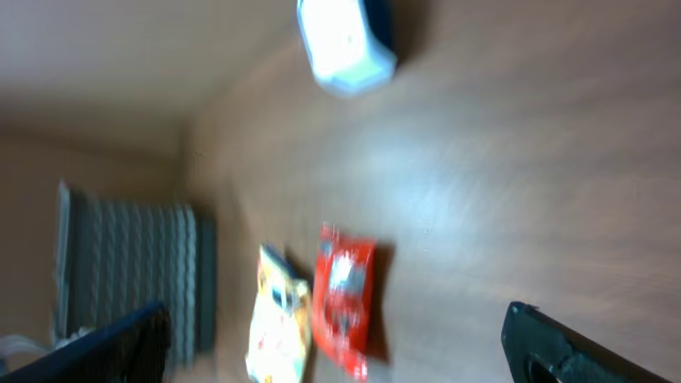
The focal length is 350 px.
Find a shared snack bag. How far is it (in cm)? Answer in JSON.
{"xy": [344, 267], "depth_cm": 39.2}
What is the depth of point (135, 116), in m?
0.959
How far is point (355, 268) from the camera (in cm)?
38.4
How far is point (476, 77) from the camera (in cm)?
32.2
